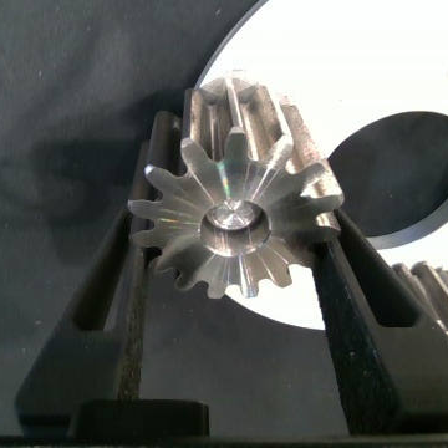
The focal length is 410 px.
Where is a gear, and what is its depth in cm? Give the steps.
Position in the image: (239, 215)
Edges: (190, 287), (297, 109)
Apparent size = sqrt((297 - 190)**2 + (287 - 109)**2) = 208 px
True size ~ 5.3 cm
Depth = focal length * true size / apparent size = 410 * 5.3 / 208 = 10.4 cm
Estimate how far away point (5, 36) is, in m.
0.111
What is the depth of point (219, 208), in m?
0.100
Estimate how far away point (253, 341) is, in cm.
18.3
